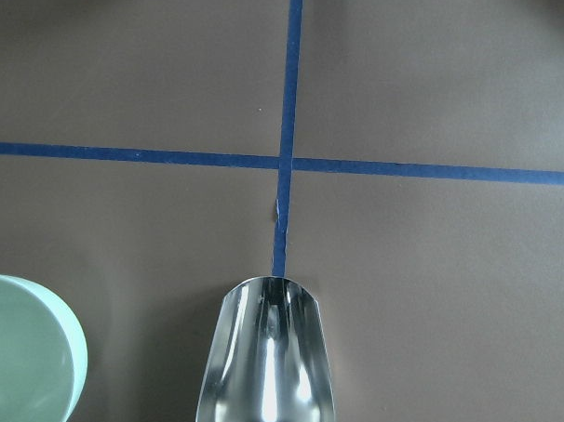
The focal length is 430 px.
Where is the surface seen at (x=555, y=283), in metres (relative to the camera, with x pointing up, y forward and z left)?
(-0.056, 0.329, -0.210)

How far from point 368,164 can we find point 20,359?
0.321 metres

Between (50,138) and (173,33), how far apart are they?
0.430ft

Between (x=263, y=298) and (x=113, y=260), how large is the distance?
0.417ft

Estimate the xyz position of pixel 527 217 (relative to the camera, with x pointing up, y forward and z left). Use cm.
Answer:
(-0.5, 33.0, -18.9)

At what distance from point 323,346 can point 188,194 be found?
158 mm

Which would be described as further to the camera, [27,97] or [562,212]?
[27,97]

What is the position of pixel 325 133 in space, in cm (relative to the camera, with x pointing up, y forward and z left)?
(6.1, 33.9, -3.4)

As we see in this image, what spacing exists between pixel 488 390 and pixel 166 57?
1.197 ft

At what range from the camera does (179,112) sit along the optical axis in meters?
0.345

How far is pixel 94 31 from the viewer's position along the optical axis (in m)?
0.349

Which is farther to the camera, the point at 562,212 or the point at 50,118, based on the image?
the point at 50,118

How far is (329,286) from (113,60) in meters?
0.251

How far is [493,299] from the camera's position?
0.331m

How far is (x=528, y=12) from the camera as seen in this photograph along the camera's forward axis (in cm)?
33.1

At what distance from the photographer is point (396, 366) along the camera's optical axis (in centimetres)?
33.5

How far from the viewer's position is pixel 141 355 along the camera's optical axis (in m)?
0.346

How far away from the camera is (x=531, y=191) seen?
0.330 meters

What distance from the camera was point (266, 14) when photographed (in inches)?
13.44

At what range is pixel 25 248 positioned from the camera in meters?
0.352
